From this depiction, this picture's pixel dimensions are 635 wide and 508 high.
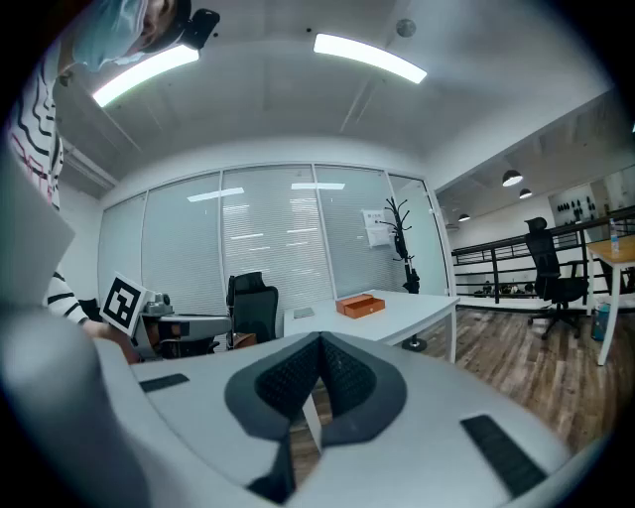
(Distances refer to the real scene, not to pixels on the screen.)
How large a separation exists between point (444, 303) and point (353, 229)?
122.6 cm

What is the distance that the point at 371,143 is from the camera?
2.040 meters

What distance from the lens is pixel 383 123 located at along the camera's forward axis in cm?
210.8

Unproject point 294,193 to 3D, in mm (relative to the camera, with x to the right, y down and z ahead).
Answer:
(-288, -715, 1616)

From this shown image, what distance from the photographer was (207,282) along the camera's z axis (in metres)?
1.286

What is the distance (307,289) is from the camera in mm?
1504

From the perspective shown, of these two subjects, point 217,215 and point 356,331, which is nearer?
point 356,331

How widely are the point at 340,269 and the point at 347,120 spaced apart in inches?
89.18

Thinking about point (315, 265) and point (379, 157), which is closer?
point (315, 265)

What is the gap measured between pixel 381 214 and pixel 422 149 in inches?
78.93

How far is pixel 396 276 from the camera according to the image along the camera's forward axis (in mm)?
1792

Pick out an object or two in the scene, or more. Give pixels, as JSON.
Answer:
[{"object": "box", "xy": [359, 306]}]

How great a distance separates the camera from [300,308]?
1.421m

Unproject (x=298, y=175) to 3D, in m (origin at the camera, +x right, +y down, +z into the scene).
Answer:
(-0.257, -0.984, 1.662)

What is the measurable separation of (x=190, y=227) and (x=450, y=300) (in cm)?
233.4

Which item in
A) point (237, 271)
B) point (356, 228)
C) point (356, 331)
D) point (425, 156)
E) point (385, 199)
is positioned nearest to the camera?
point (356, 331)

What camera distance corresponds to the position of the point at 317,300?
1.511 meters

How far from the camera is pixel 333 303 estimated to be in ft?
4.505
